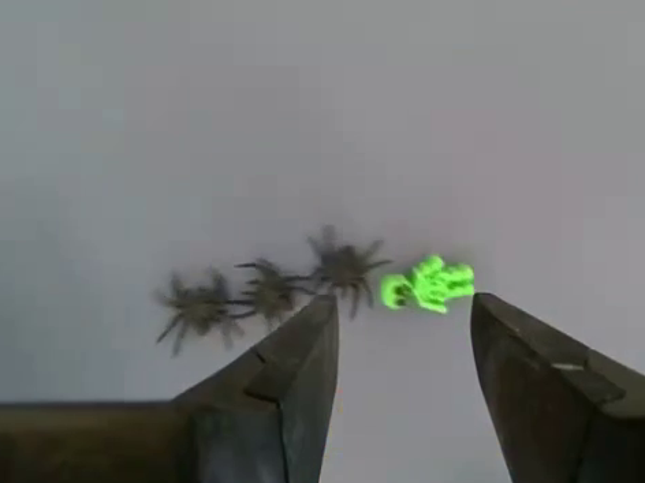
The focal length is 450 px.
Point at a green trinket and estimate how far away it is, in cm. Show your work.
Location: (429, 285)
Edges: (382, 279), (473, 286)
Apparent size = √((473 − 382)² + (286 − 279)²) = 91 px
Physical size ≈ 3.5 cm
Distance from the camera = focal length × physical size / apparent size = 450 × 3.5 / 91 = 17.3 cm
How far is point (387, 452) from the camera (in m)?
0.183
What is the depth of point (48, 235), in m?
0.152
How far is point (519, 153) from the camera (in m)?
0.166
